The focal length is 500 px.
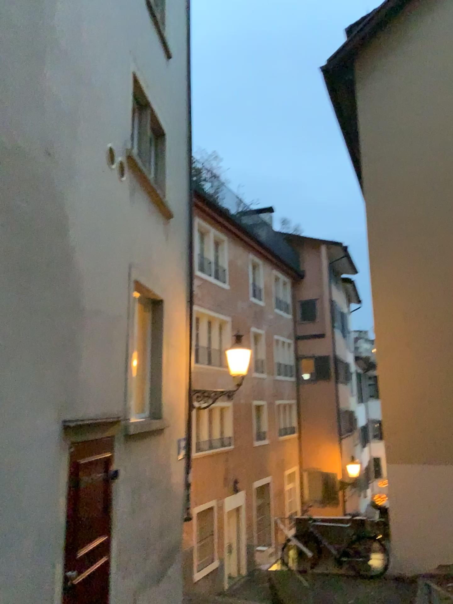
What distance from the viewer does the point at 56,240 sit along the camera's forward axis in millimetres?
3939

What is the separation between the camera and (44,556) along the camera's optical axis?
361 centimetres

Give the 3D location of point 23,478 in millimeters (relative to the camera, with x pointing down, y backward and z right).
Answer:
(1214, -3324, -1337)

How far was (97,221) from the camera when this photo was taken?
471 centimetres

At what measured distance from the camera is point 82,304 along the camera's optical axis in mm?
4398

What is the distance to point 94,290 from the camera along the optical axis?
462 cm

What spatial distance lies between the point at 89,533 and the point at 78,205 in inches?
107

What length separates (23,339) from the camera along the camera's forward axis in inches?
134

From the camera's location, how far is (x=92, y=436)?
4309 mm

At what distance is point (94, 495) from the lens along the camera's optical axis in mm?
4199

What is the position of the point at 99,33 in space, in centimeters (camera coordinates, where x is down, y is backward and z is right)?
(-251, -480, -121)

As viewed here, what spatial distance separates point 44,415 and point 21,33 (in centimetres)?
265

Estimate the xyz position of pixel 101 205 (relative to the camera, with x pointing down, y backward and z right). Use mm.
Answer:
(-871, -4848, -1198)

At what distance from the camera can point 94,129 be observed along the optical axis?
4785 mm

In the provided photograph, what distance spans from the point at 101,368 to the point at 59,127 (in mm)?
2140
